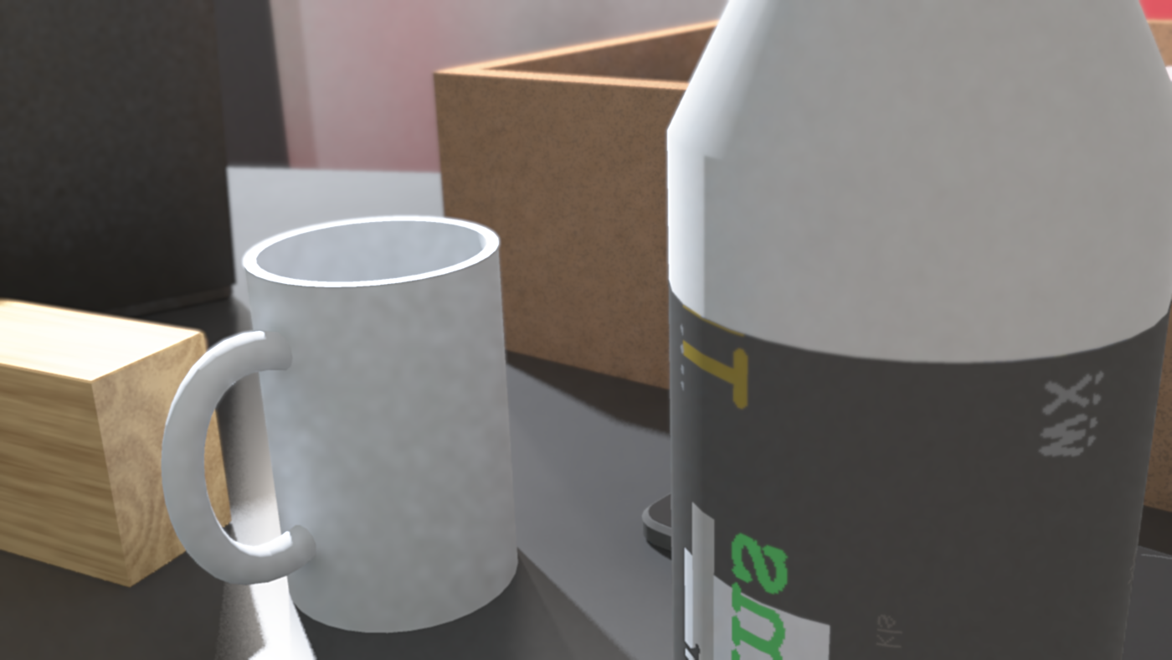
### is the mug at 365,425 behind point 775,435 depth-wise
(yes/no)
yes

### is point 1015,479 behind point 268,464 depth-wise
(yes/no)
no

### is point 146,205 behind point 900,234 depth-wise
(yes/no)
yes

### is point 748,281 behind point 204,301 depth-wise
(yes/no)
no

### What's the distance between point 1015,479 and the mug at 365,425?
190 mm

